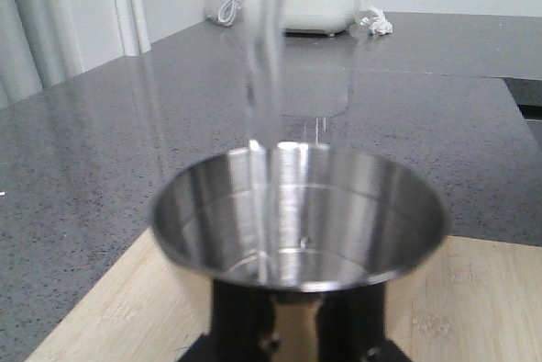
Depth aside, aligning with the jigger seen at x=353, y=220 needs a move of 1.3 centimetres to the right and 3.3 centimetres up.
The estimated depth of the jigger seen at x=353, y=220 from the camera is 9.9 centimetres.
